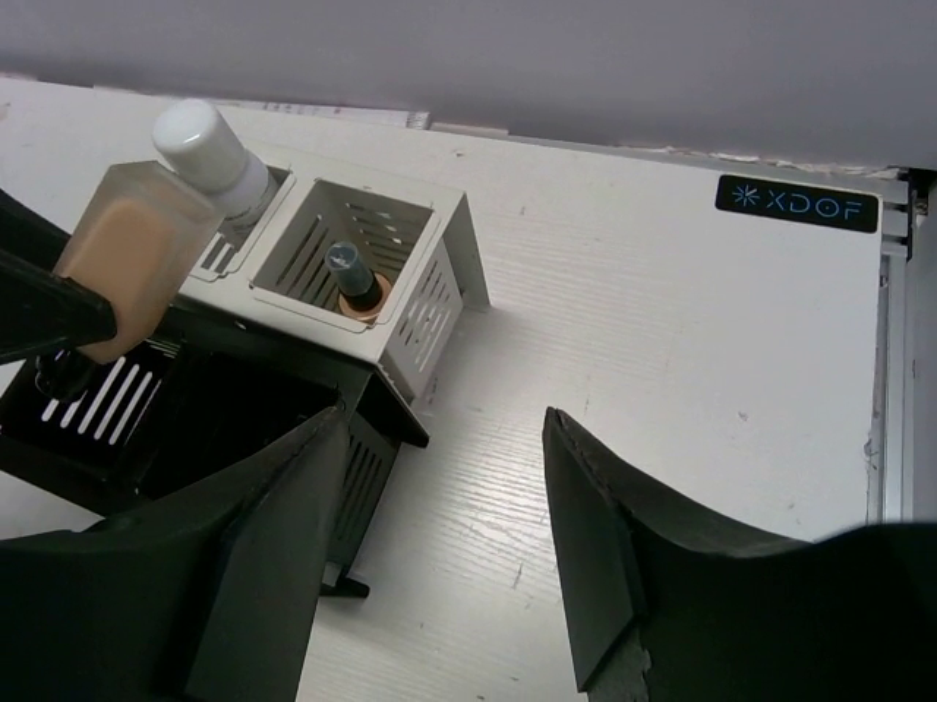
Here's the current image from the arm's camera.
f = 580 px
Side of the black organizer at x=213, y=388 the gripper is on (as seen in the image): right
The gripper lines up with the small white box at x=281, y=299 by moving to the left.
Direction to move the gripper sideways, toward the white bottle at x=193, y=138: left.
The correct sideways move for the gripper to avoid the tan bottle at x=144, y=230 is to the right.
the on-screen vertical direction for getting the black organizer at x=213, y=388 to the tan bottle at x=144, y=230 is up
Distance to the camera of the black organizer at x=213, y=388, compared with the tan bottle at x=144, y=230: farther.
